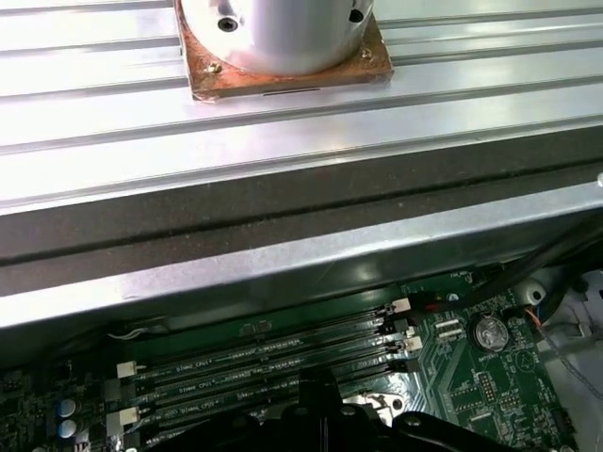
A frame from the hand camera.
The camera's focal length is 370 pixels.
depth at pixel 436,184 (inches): 3
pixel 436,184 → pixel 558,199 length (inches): 1
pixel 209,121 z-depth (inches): 11
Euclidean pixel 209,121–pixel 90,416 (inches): 8
